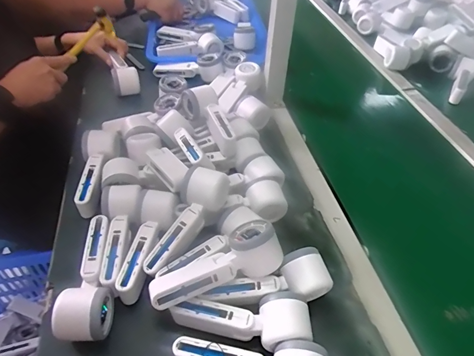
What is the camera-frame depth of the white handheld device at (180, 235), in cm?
49.8
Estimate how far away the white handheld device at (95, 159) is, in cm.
59.3
